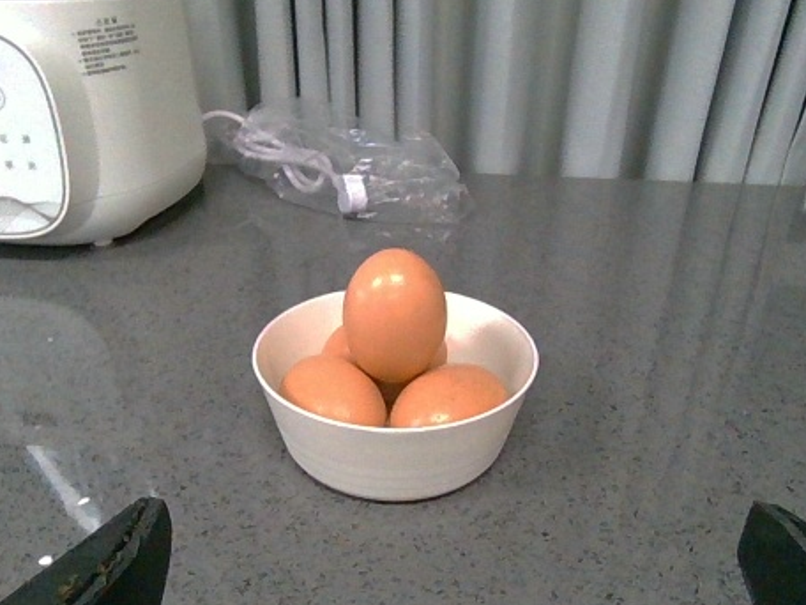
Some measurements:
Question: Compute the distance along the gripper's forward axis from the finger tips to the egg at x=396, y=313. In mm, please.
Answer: 175 millimetres

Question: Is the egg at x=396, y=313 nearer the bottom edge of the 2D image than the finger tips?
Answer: No

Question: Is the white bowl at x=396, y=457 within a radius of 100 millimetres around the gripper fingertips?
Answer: No

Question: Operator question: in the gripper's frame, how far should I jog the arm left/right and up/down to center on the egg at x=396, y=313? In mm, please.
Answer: 5 millimetres left; 53 millimetres down

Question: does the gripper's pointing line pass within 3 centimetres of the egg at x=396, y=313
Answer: No

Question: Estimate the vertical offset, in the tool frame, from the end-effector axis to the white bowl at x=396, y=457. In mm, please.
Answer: 90 millimetres down

